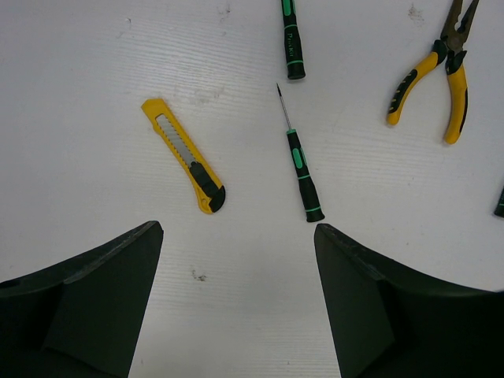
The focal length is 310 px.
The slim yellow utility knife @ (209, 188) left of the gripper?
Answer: yes
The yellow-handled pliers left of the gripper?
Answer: no
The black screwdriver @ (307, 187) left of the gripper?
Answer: no
